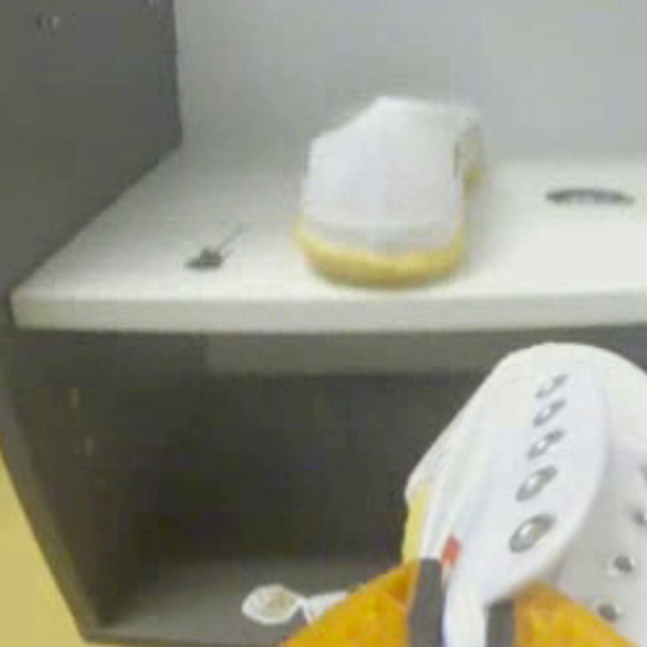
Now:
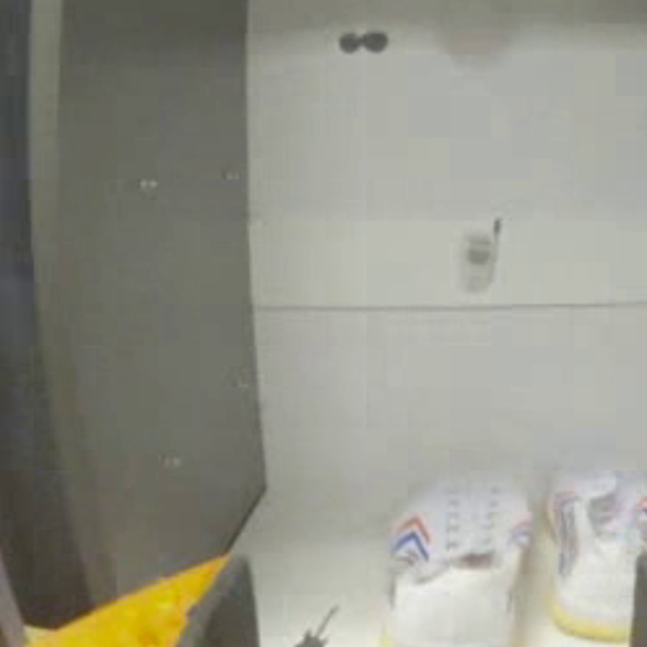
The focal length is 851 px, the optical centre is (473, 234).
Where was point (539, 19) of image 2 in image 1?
out of view
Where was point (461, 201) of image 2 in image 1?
out of view
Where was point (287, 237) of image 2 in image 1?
out of view
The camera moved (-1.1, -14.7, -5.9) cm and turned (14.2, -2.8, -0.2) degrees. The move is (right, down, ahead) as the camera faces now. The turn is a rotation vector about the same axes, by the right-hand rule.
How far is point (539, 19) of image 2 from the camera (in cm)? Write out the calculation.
Match in image 1: out of view, so can't triangulate
Depth by eye ≈ 61.0 cm
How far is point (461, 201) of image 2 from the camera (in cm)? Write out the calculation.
Match in image 1: out of view, so can't triangulate
Depth by eye ≈ 61.4 cm
